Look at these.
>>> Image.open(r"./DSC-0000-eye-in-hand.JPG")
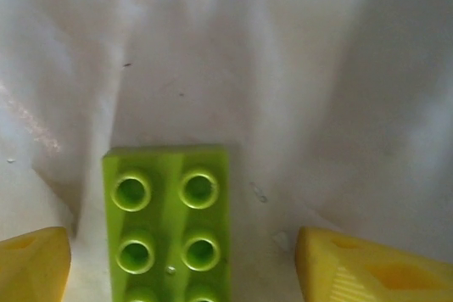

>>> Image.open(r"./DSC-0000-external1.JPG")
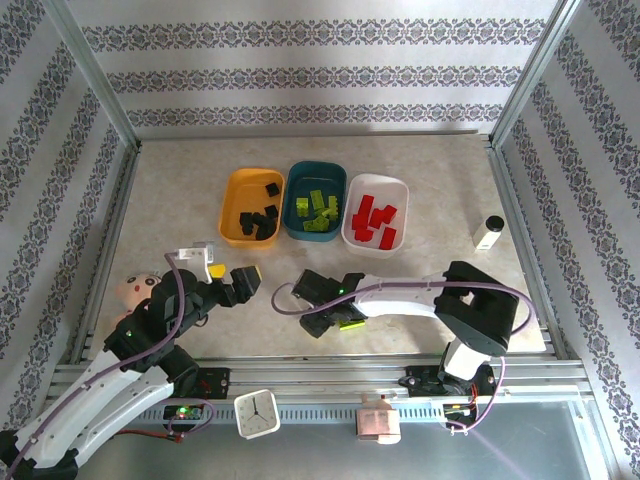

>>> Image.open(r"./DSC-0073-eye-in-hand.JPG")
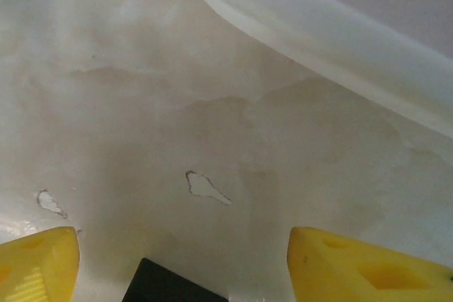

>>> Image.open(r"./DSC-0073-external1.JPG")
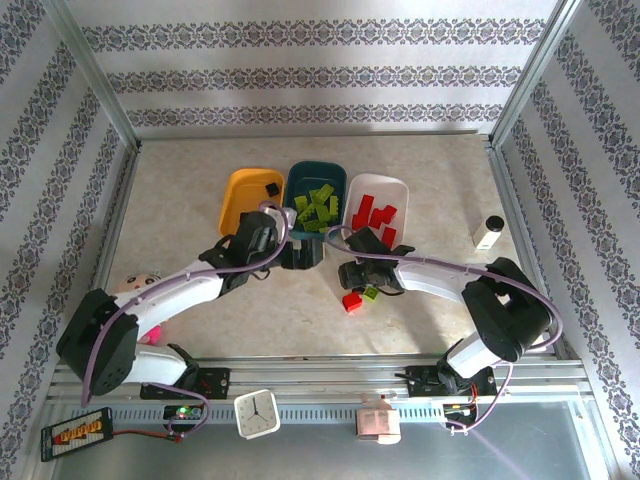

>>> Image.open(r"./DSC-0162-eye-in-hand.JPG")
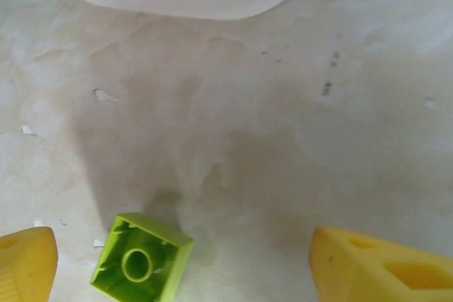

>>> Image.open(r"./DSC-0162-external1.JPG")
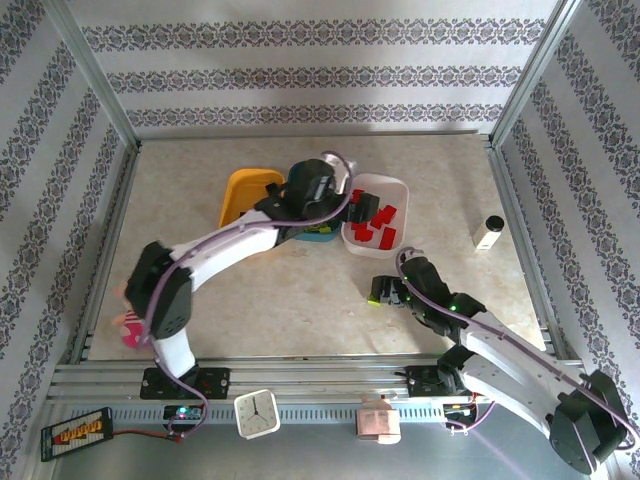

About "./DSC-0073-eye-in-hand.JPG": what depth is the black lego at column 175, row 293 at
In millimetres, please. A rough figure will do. 100 millimetres.
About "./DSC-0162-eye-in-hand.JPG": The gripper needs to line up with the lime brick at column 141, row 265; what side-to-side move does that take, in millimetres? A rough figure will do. 18 millimetres to the left.
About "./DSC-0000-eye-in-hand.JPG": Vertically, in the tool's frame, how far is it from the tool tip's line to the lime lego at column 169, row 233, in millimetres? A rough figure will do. 11 millimetres up.
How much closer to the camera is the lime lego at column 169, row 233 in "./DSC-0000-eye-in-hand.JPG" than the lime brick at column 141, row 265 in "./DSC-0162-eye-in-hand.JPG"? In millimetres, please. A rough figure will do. 61 millimetres.
